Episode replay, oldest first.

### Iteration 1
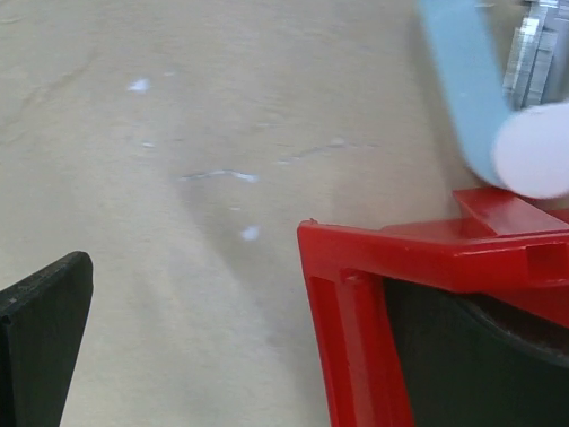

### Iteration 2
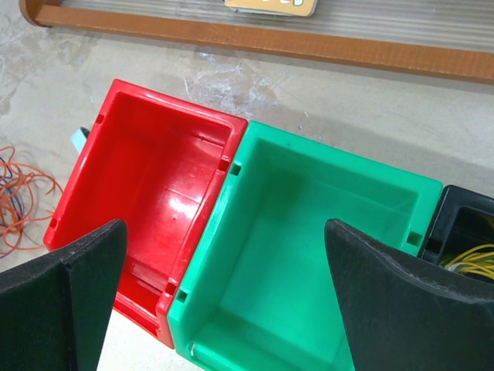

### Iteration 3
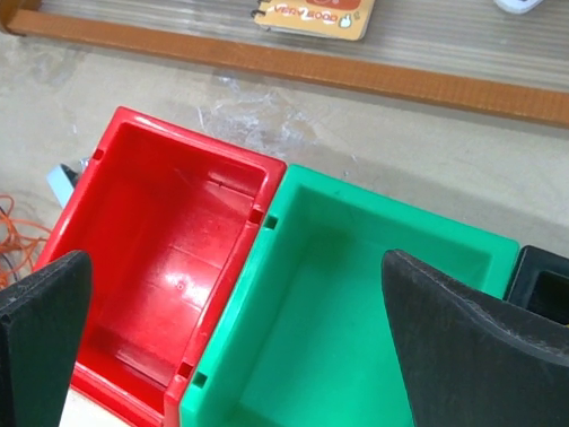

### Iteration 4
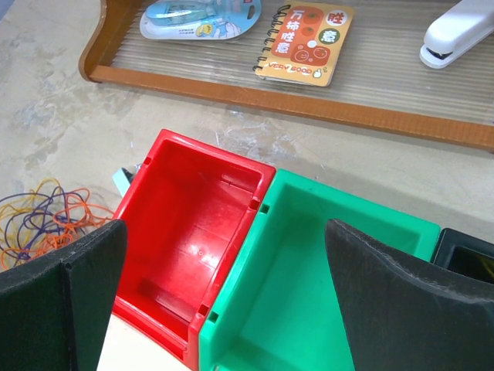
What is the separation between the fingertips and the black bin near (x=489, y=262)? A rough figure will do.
18 cm, roughly.
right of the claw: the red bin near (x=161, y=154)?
no
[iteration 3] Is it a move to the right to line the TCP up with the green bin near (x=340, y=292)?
yes
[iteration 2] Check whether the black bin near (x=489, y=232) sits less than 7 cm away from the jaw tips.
no
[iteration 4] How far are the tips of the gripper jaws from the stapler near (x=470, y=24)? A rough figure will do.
29 cm.
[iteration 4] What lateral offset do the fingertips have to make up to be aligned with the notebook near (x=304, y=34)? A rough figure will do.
That's 8 cm right.
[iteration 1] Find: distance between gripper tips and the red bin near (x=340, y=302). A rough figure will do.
The fingertips are 3 cm from the red bin near (x=340, y=302).
